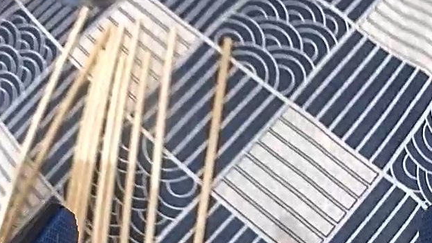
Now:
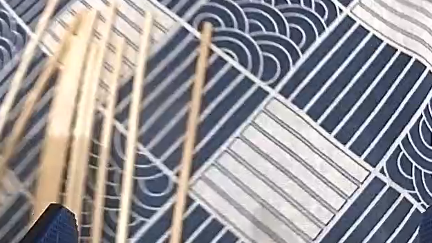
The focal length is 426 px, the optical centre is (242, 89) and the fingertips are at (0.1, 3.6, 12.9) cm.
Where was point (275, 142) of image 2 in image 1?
[290, 146]
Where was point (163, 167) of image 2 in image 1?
[187, 170]
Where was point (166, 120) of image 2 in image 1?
[190, 127]
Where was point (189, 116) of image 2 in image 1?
[211, 124]
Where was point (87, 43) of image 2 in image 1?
[115, 57]
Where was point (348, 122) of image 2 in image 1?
[357, 128]
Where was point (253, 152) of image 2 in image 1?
[270, 156]
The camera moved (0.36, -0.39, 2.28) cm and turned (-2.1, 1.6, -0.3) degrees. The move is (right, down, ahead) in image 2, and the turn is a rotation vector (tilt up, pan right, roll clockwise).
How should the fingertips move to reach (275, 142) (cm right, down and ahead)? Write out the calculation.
Match in image 1: (290, 146)
Lens distortion: too large to triangulate
Depth by eye ~ 24.1 cm
Right of the camera = (x - centre x) * depth / focal length = (275 - 242) * 24.1 / 426 = 1.9 cm
Down from the camera = (y - centre y) * depth / focal length = (142 - 89) * 24.1 / 426 = 3.0 cm
Offset = (right, down, depth) - fingertips = (1.9, 3.0, 24.1) - (0.1, 3.6, 12.9) = (1.8, -0.6, 11.2) cm
Between the fingers? no
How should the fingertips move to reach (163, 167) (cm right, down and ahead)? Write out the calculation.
Match in image 1: (187, 170)
Lens distortion: small
With the camera's turn undone = (187, 170) rotated by (2.1, -1.6, 0.3) degrees = (175, 154)
Parallax in y = 154 - 167 = -13 px
Pixels from centre = 154 - 89 = 65 px
Depth = (focal length * move down - pixels from centre * move ahead) / parallax = (426 * (-0.39) - 65 * 2.28) / (-13) = (-166.14 - 148.2) / (-13) = -314.34 / (-13) = 24.2 cm
Right of the camera = (x - centre x) * depth / focal length = (163 - 242) * 24.2 / 426 = -4.5 cm
Down from the camera = (y - centre y) * depth / focal length = (167 - 89) * 24.2 / 426 = 4.4 cm
Offset = (right, down, depth) - fingertips = (-4.5, 4.4, 24.2) - (0.1, 3.6, 12.9) = (-4.6, 0.8, 11.3) cm
Between the fingers? no
